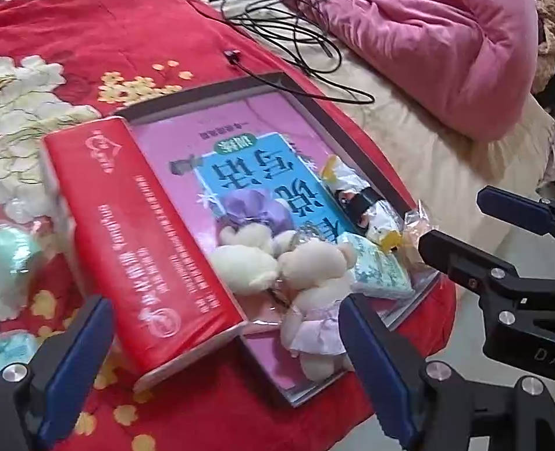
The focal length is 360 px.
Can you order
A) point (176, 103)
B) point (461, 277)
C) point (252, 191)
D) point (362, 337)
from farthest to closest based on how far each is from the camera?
point (176, 103) → point (252, 191) → point (461, 277) → point (362, 337)

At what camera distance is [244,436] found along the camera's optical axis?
0.228 m

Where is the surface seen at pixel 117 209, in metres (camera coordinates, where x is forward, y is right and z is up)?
(0.203, -0.097, 0.009)

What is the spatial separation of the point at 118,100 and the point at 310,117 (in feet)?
0.751

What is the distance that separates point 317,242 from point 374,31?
17.19 inches

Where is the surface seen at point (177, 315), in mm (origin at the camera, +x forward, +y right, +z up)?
(185, -54, -50)

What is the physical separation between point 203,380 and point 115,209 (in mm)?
139

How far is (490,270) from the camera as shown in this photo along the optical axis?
0.138m

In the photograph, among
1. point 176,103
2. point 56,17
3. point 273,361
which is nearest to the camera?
point 273,361

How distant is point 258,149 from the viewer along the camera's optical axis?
1.232 feet

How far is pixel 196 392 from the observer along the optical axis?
0.236m

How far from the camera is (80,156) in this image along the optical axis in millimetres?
210

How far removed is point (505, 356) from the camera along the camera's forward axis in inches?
4.44

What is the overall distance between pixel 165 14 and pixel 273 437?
58.1cm

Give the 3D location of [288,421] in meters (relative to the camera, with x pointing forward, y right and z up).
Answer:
(0.247, 0.013, -0.151)

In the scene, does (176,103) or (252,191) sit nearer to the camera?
(252,191)

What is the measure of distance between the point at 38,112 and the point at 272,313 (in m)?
0.323

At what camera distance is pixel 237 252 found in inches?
10.47

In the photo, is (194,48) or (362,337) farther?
(194,48)

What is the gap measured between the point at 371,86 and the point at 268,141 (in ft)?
0.860

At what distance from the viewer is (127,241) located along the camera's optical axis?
0.195 meters

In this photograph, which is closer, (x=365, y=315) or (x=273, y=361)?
(x=365, y=315)

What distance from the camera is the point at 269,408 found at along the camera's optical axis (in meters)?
0.246
